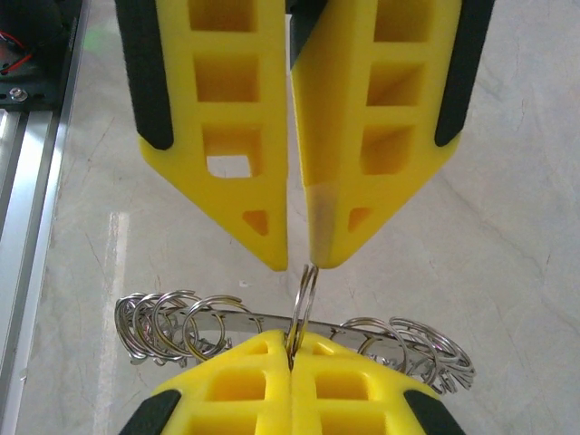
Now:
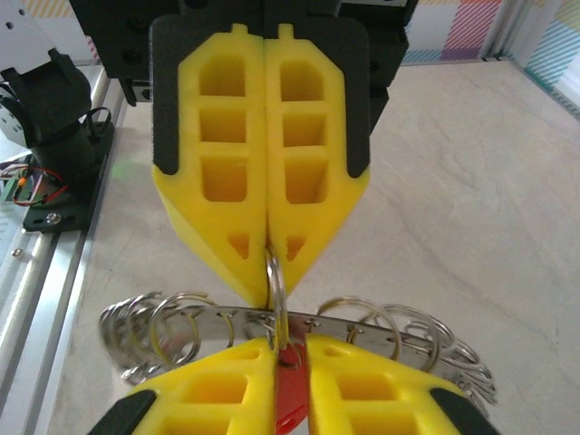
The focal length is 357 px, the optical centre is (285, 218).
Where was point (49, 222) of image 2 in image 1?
[13, 99]
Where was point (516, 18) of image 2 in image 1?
out of view
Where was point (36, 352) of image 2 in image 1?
[15, 242]
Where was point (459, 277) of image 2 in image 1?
[462, 196]
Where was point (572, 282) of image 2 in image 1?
[576, 210]
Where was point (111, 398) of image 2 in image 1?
[98, 292]
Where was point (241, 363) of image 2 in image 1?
on the gripper
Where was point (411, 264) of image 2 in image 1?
hidden
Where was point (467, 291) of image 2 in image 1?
[468, 211]
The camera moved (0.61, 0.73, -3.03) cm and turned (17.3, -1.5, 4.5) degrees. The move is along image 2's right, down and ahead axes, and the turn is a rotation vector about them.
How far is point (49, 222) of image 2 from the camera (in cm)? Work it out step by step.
Same point in image 1: (13, 99)
Lens distortion: small
Corrected for the turn = (13, 99) rotated by (-17.3, 1.5, -4.5) degrees = (35, 232)
Parallax in x = 35 - 49 = -14 px
Pixels from centre = 35 - 285 = -250 px
Depth = (focal length * move right - pixels from centre * move ahead) / parallax = (357 * 0.61 - (-250) * (-3.03)) / (-14) = (217.77 - 757.5) / (-14) = -539.73 / (-14) = 38.6 cm
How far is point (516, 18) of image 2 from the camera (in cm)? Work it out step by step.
Same point in image 1: out of view, so can't triangulate
Depth: about 69.4 cm
